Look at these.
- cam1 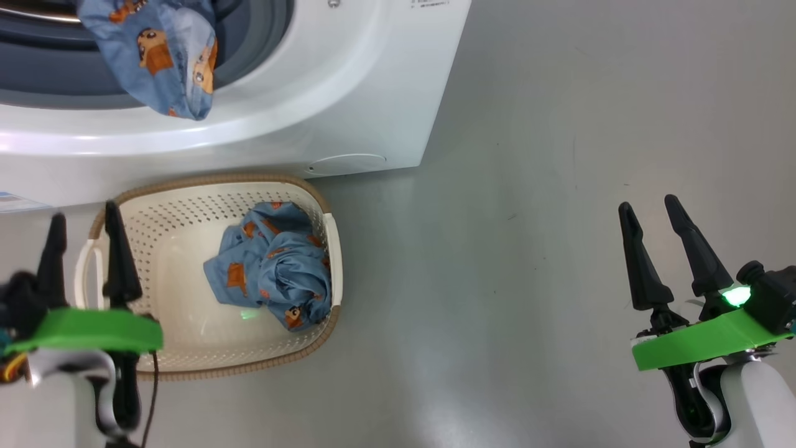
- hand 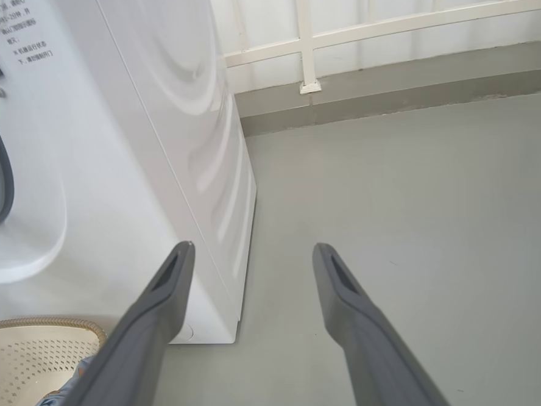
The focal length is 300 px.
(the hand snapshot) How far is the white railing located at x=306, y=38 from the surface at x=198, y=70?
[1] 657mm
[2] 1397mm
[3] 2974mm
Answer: [1] 657mm
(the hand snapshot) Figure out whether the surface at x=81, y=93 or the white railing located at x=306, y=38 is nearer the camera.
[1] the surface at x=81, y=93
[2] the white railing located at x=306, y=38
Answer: [1] the surface at x=81, y=93
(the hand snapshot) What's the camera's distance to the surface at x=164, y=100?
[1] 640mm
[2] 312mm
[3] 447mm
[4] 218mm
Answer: [2] 312mm
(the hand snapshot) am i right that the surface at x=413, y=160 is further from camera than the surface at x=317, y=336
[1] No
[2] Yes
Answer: [2] Yes
